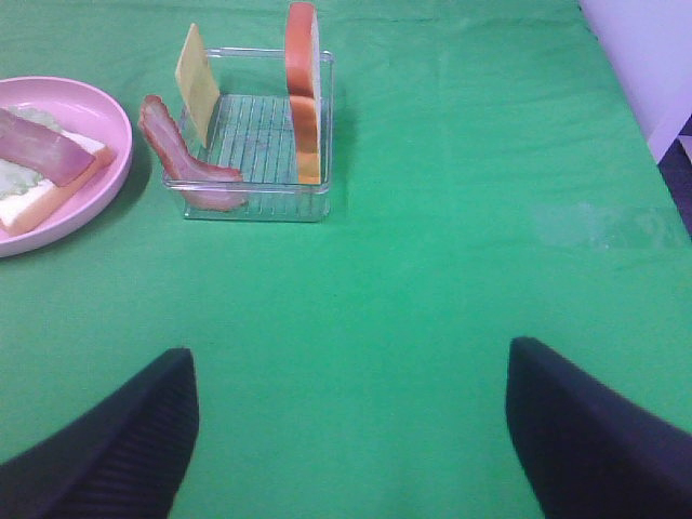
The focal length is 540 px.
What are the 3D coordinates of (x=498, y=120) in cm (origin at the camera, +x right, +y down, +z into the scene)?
(15.5, -12.1, 55.0)

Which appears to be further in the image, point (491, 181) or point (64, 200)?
point (491, 181)

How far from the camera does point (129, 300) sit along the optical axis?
40.6 cm

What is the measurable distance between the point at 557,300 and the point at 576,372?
340mm

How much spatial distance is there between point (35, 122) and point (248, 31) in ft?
0.859

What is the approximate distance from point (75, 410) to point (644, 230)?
1.505ft

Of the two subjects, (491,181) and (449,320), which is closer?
(449,320)

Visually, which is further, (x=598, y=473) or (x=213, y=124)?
(x=213, y=124)

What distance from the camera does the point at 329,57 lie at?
20.94 inches

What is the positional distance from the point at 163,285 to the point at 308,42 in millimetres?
214

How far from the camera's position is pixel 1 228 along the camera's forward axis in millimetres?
434

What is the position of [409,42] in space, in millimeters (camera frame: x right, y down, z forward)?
(73, -230, 632)

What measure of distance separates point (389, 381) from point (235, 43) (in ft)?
1.423

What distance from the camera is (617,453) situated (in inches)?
3.05

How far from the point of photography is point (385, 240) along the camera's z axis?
1.474ft

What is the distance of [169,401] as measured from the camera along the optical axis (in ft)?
0.331

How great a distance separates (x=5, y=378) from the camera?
1.196 feet

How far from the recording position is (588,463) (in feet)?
0.285

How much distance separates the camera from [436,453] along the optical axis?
1.127 feet

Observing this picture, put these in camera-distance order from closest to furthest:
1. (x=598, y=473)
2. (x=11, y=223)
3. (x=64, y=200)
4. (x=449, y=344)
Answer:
(x=598, y=473)
(x=449, y=344)
(x=11, y=223)
(x=64, y=200)

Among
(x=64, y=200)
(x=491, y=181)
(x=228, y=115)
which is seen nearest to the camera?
(x=64, y=200)

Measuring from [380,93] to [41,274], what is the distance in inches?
14.12

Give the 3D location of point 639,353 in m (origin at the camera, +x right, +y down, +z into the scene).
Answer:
(0.210, 0.081, 0.392)
